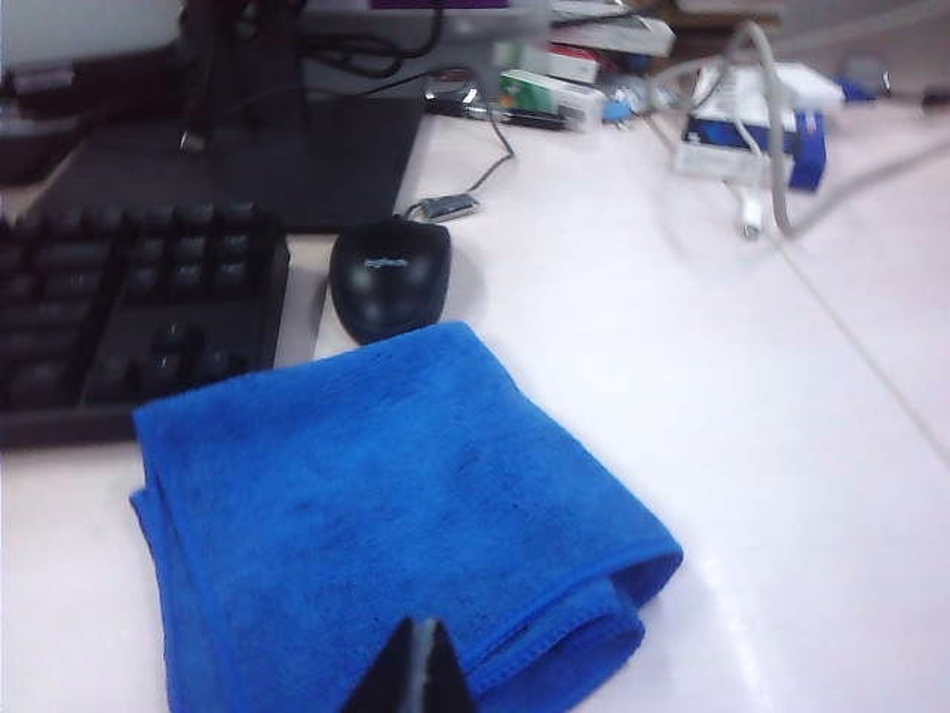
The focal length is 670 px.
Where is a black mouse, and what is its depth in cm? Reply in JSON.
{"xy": [388, 275], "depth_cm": 31.6}
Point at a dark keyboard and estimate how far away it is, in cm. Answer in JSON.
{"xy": [135, 312], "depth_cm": 29.7}
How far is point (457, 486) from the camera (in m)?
0.239
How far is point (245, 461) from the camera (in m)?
0.246
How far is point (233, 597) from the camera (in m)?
0.205
